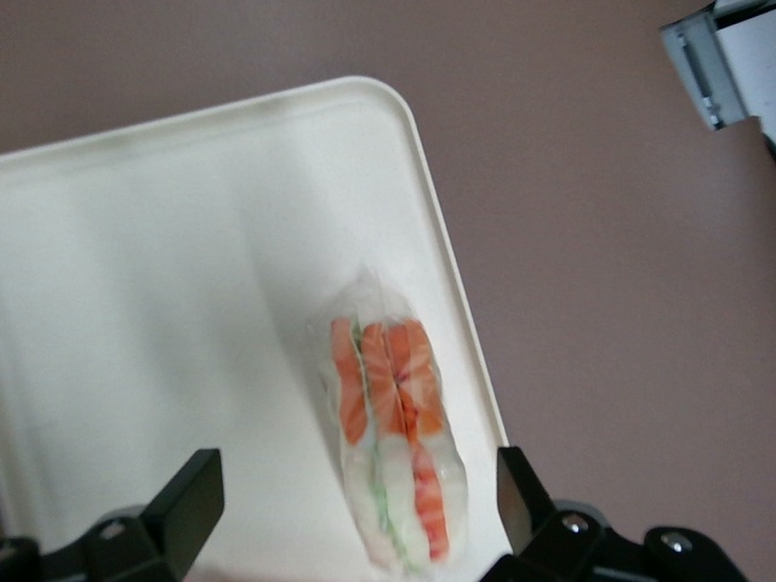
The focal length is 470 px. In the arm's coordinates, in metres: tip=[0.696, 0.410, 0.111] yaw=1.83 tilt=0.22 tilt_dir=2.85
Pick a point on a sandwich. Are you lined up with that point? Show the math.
Sandwich: pixel (391, 438)
Going straight down, the gripper lands at: (358, 417)
Gap right in the image ≈ 0.015 m
Gap up in the image ≈ -0.009 m
Image right, in the arm's axes = (cos(yaw), sin(yaw)) = (cos(1.83), sin(1.83)) = (-0.256, 0.967)
Image up, in the arm's axes = (-sin(yaw), cos(yaw)) = (-0.967, -0.256)
Move = gap right × image right + gap up × image up = 0.015 × (-0.256, 0.967) + (-0.009) × (-0.967, -0.256) = (0.005, 0.017) m
Target = tip + move = (0.696, 0.410) + (0.005, 0.017) = (0.701, 0.427) m
Length of the move = √(0.005² + 0.017²) = 0.018 m
Lined up (within 0.02 m)? 0.018 < 0.02, so yes
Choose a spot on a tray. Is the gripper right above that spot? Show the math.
Tray: pixel (159, 279)
Going straight down, the gripper lands at: (358, 417)
Gap right in the image ≈ -0.108 m
Gap up in the image ≈ 0.069 m
Image right, in the arm's axes = (cos(yaw), sin(yaw)) = (cos(1.83), sin(1.83)) = (-0.256, 0.967)
Image up, in the arm's axes = (-sin(yaw), cos(yaw)) = (-0.967, -0.256)
Move = gap right × image right + gap up × image up = -0.108 × (-0.256, 0.967) + 0.069 × (-0.967, -0.256) = (-0.039, -0.122) m
Target = tip + move = (0.696, 0.410) + (-0.039, -0.122) = (0.657, 0.288) m
Length of the move = √((-0.039)² + (-0.122)²) = 0.128 m
Lined up (within 0.02 m)? 0.128 ≥ 0.02, so no
